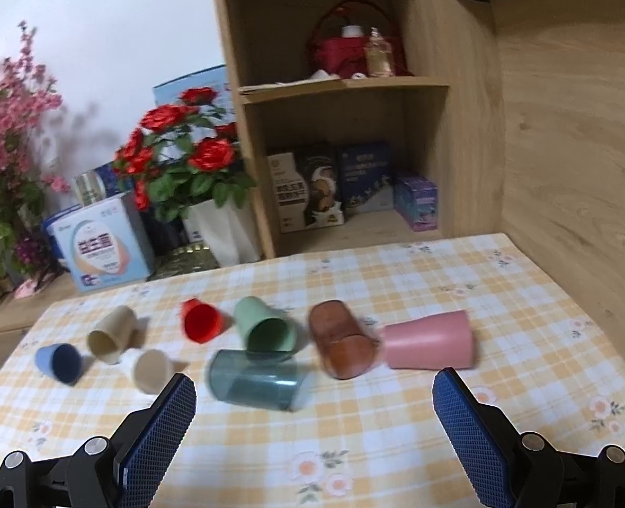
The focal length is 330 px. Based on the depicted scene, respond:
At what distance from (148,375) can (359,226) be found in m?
0.66

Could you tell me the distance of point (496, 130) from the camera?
0.59 m

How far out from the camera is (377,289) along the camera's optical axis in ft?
1.84

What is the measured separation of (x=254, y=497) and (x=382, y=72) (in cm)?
78.9

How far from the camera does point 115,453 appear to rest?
2.48 inches

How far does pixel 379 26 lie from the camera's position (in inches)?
29.21

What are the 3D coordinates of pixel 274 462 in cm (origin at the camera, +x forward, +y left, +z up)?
(29.2, 4.0, -21.6)

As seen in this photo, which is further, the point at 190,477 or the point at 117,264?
the point at 117,264

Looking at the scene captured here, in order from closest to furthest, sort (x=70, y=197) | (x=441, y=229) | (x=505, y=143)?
1. (x=505, y=143)
2. (x=441, y=229)
3. (x=70, y=197)

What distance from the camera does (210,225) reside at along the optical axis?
68.9 centimetres

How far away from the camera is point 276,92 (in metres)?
0.55

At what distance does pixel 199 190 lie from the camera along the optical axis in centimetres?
59.3

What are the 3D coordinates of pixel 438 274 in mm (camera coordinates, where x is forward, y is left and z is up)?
(572, -232, -34)

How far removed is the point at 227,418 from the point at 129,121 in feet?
3.19

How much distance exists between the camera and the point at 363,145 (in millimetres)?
893

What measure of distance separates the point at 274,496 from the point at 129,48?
3.883 feet

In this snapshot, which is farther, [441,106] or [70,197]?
[70,197]

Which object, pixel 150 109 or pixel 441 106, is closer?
pixel 441 106

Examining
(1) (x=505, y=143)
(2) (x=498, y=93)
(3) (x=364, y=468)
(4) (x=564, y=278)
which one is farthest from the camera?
(1) (x=505, y=143)

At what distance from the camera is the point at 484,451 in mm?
67

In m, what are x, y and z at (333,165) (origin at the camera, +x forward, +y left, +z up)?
(0.840, -0.054, 0.233)

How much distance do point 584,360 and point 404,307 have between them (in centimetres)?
30.1

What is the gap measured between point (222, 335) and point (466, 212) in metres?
0.57
